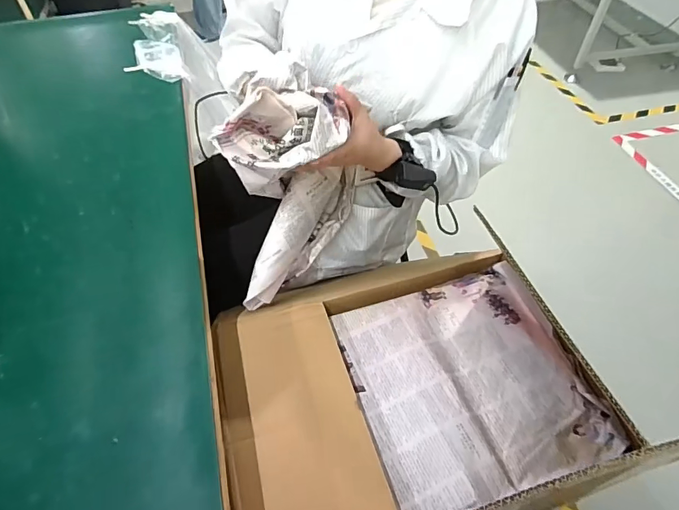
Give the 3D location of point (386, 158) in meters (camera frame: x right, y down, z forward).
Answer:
(0.067, -0.139, 0.631)

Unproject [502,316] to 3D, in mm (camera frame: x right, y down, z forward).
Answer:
(255, 97, 686)

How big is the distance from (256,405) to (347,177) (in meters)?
0.39

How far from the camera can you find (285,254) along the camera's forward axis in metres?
0.67

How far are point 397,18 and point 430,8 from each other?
0.05 metres

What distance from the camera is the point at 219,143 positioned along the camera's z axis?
1.723 ft

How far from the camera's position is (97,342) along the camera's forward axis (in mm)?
506

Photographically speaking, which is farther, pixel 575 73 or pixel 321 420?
pixel 575 73

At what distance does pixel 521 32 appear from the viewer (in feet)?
2.03

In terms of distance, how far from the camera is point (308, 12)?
0.65 metres

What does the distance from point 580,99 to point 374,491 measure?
7.289 feet

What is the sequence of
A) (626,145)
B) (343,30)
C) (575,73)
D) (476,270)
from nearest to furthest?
(343,30) → (476,270) → (626,145) → (575,73)

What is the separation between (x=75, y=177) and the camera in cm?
68.1

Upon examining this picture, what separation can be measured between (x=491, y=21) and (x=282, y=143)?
0.36 m

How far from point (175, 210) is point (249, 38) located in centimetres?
32.2

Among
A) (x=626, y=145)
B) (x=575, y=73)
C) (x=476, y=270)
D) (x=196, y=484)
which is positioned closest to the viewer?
(x=196, y=484)

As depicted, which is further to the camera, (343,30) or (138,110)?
(138,110)

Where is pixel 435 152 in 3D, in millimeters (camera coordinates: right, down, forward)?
(149, -158, 680)

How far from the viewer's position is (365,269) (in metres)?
0.85

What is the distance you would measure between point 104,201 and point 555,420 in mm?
705

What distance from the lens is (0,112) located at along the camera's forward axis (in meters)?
0.82

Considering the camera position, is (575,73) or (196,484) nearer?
(196,484)

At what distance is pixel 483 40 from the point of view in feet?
2.05
